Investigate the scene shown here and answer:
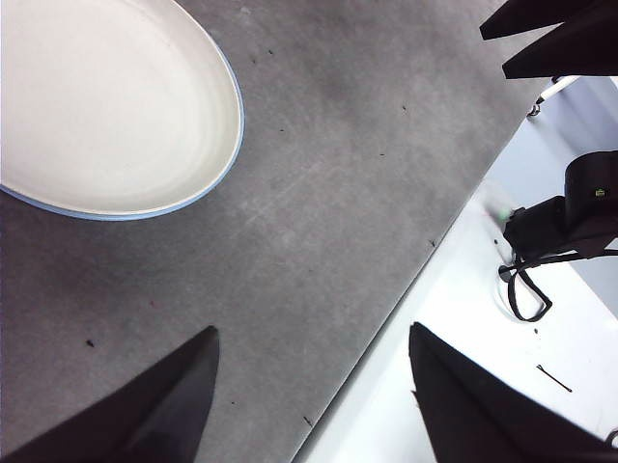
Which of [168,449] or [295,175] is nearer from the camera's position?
[168,449]

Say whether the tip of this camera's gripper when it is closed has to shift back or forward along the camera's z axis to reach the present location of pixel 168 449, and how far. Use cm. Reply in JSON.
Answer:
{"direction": "back", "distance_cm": 3.4}

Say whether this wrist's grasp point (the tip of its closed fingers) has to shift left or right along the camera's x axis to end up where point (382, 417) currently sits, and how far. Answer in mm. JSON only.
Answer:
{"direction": "right", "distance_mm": 53}

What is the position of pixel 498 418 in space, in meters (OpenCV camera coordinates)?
(0.031, 0.032, 0.075)

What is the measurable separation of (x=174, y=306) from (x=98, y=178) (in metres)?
0.097

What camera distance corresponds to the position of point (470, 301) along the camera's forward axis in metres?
0.451

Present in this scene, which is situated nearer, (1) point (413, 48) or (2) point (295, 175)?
(2) point (295, 175)

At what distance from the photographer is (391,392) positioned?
14.49 inches

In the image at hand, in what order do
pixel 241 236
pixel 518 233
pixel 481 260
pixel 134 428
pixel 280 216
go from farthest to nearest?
pixel 518 233
pixel 481 260
pixel 280 216
pixel 241 236
pixel 134 428

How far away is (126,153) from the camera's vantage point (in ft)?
1.004

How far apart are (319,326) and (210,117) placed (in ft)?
0.620

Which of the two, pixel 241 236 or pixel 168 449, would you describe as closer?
pixel 168 449

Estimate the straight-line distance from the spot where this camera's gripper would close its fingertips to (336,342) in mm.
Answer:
239

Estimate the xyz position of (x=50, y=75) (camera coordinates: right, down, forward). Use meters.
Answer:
(-0.179, -0.106, 0.297)

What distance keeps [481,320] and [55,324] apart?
0.376m

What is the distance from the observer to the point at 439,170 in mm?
494

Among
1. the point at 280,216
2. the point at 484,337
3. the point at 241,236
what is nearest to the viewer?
the point at 241,236

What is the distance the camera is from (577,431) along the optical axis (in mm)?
72

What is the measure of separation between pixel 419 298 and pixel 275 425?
0.183 m

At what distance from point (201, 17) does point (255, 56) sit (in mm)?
55

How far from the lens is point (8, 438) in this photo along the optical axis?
0.233 m

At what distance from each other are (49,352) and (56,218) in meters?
0.083

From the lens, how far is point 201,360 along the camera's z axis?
0.104 metres

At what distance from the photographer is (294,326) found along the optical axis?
0.340 m

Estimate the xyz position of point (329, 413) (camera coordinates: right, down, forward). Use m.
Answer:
(0.010, 0.138, 0.334)

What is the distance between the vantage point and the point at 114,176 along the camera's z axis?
29.3 cm

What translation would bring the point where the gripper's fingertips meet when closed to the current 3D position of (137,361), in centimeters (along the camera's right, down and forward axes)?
(-11.3, 5.2, 15.4)
